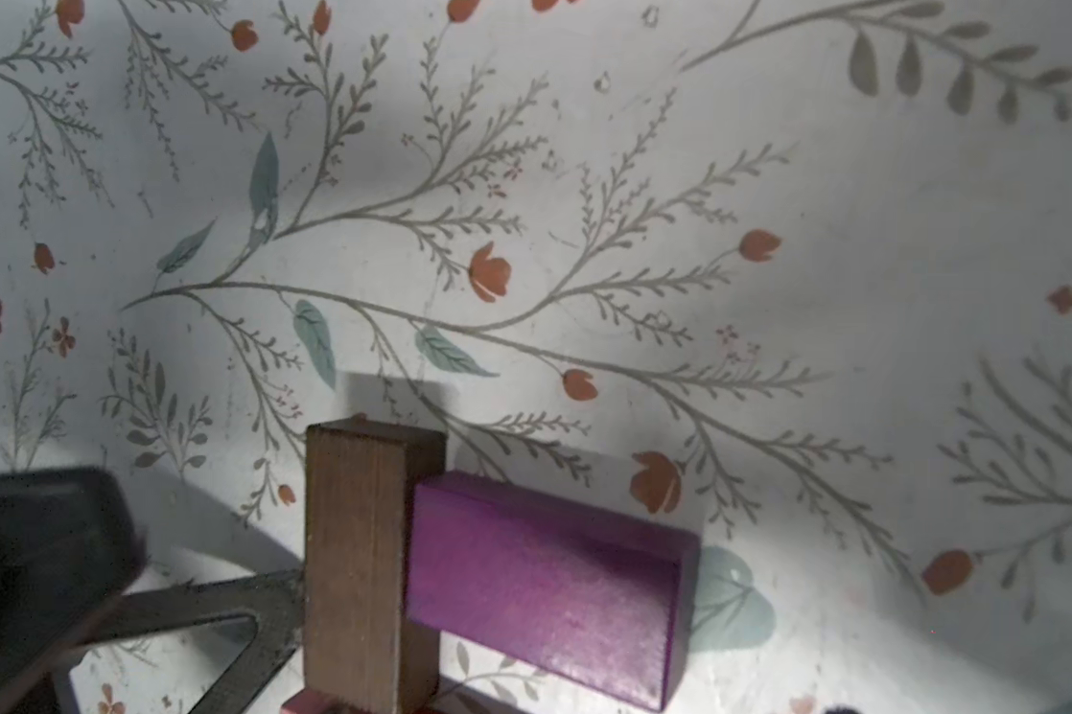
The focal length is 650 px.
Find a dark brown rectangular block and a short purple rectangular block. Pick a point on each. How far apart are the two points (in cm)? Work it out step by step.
Dark brown rectangular block: at (363, 571), depth ~ 14.5 cm
Short purple rectangular block: at (547, 590), depth ~ 12.5 cm
Offset across the image ~ 4.3 cm
Depth offset = 14.5 - 12.5 = 2.0 cm
Straight-line distance = sqrt(offset across the image**2 + depth offset**2) = sqrt(4.3**2 + 2.0**2) = 4.7 cm
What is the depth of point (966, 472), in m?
0.107
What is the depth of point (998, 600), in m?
0.106
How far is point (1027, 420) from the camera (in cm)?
10.3
